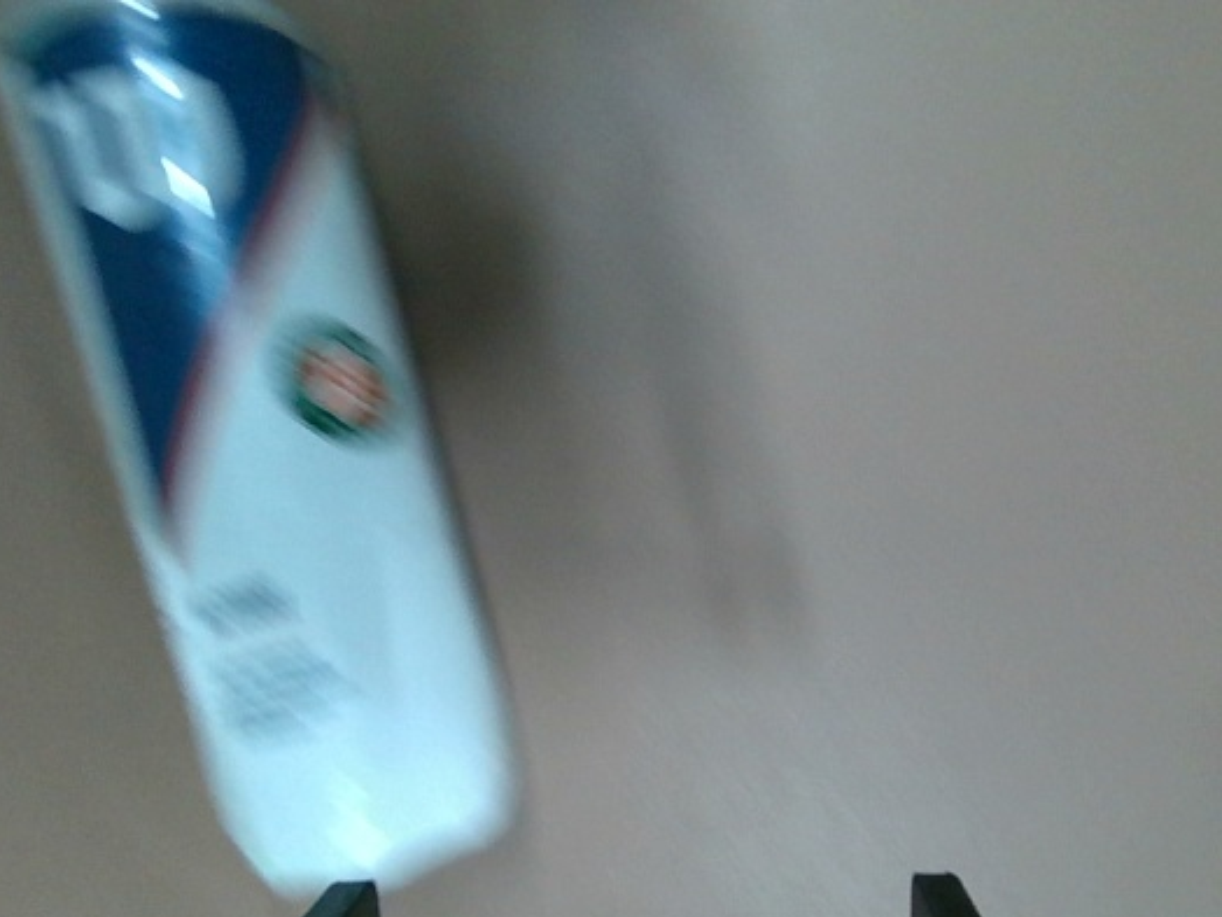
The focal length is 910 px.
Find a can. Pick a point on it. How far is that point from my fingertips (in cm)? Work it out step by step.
Where the fingertips would meet: pixel (648, 892), depth ≈ 16.4 cm
Can: pixel (180, 129), depth ≈ 17.9 cm
Ahead = object depth − fingertip depth = 17.9 − 16.4 = 1.5 cm
Right of the fingertips ≈ -9.5 cm
Down from the fingertips ≈ -14.7 cm
Total distance = √(ahead² + right² + down²) = √(1.5² + (-9.5)² + (-14.7)²) = 17.6 cm
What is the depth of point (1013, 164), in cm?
27.7
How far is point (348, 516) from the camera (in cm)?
20.5
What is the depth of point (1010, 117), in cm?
27.6
